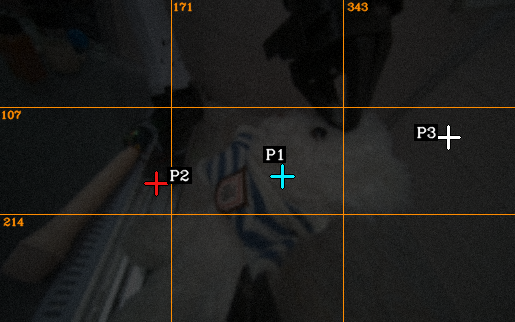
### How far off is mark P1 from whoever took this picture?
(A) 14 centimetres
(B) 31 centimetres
A

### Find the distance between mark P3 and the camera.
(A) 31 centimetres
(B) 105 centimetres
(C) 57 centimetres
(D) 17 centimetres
C

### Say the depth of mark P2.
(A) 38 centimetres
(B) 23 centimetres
A

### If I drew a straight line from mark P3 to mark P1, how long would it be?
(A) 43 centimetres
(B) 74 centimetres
B

